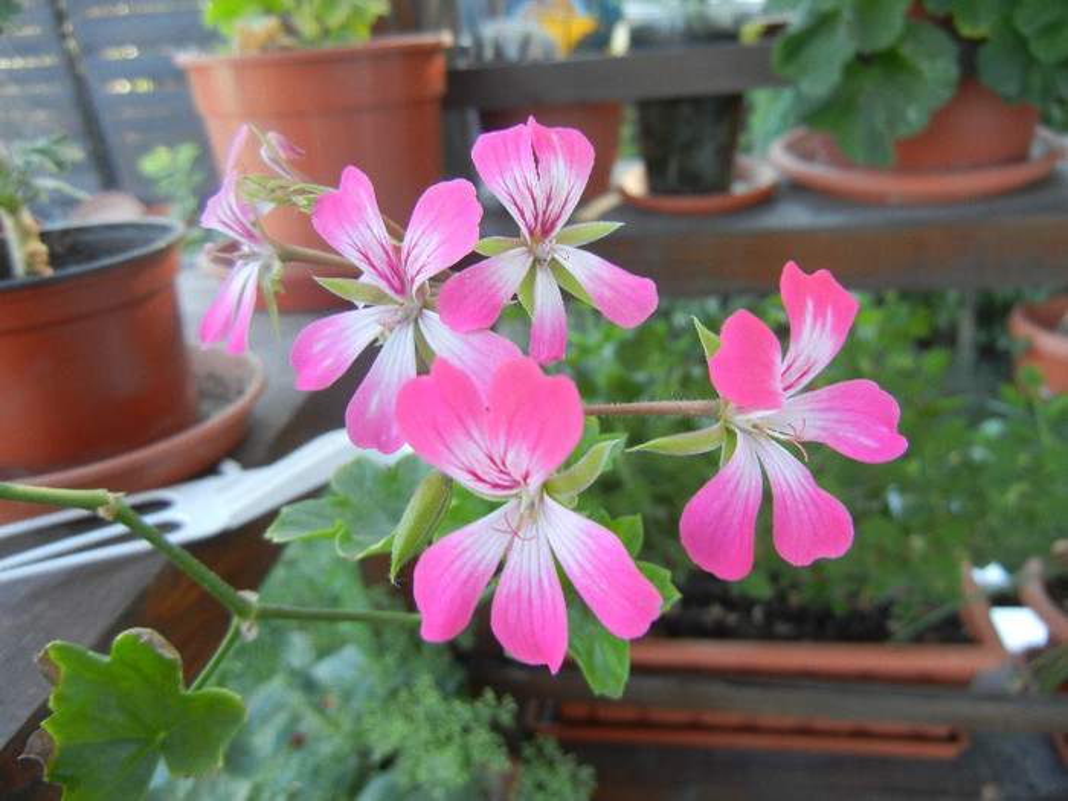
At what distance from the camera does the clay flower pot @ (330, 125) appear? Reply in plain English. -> Relative to the camera, the clay flower pot @ (330, 125) sits at a depth of 0.618 m.
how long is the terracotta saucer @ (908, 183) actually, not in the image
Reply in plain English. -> The physical length of the terracotta saucer @ (908, 183) comes to roughly 0.190 m.
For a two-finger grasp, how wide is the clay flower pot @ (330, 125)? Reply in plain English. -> The clay flower pot @ (330, 125) has a width of 0.151 m.
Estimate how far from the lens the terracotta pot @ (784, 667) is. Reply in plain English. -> The terracotta pot @ (784, 667) lies at roughly 0.842 m from the camera.
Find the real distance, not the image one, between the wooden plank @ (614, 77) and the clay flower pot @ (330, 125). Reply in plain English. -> The wooden plank @ (614, 77) and the clay flower pot @ (330, 125) sit about 0.218 m from each other.
